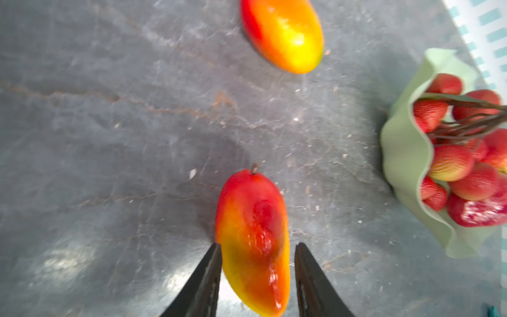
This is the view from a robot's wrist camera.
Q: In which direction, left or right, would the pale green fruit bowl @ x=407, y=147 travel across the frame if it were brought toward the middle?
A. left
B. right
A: A.
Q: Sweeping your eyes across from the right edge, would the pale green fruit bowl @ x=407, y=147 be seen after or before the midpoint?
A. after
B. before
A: B.
